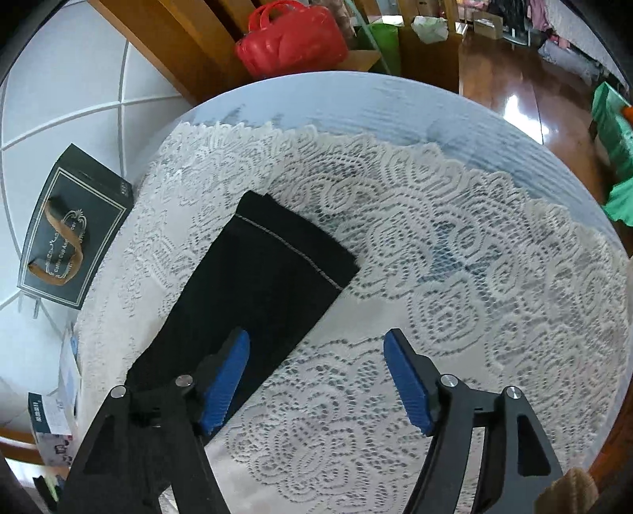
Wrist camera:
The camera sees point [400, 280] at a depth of 5.8 inches.
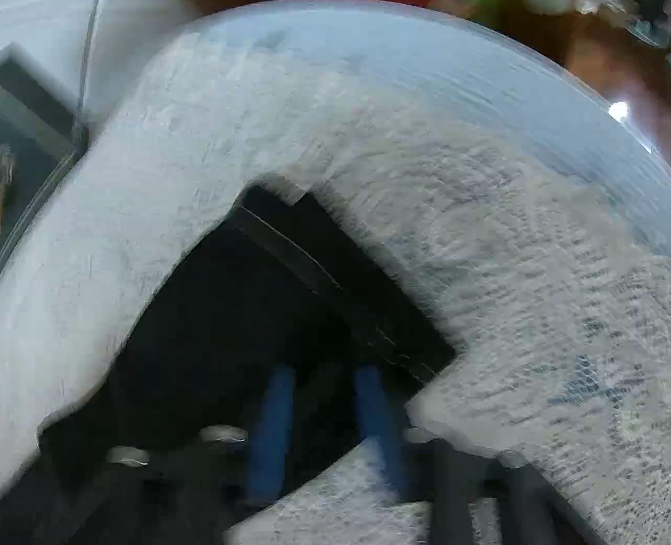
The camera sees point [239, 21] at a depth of 11.5 inches.
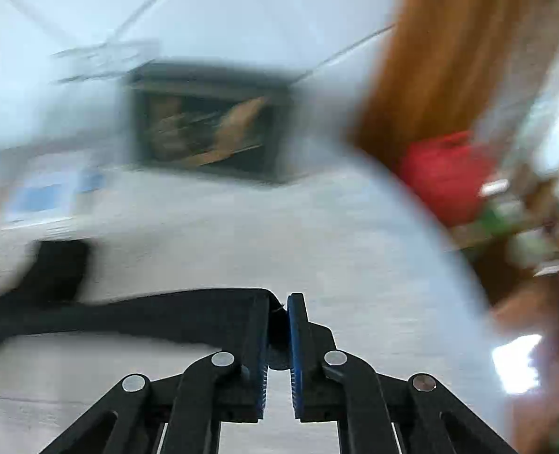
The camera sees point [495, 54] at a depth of 23.9 inches.
